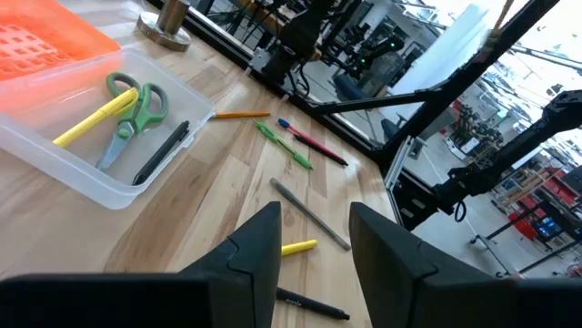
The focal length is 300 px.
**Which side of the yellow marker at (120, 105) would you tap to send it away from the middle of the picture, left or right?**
right

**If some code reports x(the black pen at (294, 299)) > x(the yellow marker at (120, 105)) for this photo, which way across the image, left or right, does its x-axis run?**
right

